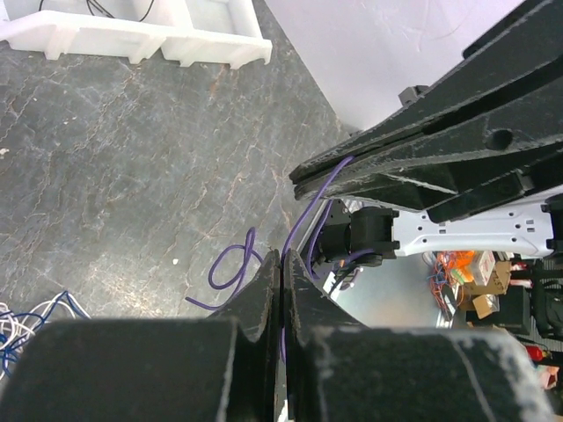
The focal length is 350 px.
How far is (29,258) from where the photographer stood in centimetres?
32.3

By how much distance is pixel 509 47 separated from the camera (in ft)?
0.411

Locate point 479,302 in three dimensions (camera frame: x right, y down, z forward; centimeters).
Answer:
(160.0, 75.6, 283.7)

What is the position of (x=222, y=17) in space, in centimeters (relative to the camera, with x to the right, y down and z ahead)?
(-10.2, -30.6, 53.8)

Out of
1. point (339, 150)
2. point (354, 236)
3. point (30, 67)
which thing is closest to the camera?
point (339, 150)

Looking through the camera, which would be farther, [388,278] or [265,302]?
[388,278]

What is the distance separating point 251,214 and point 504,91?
0.420 metres

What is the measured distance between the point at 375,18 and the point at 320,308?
65.7cm

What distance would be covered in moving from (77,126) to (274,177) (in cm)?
28.9

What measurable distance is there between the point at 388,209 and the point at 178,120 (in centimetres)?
32.5

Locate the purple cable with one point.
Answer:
(230, 268)

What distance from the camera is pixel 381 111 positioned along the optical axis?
2.406 feet

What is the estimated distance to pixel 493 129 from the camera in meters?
0.128

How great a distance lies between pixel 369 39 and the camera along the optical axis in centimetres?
63.7

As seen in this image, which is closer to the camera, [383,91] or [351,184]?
[351,184]

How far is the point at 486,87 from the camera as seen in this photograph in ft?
0.423

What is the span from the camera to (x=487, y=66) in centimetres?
12.9

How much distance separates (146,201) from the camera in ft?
1.348
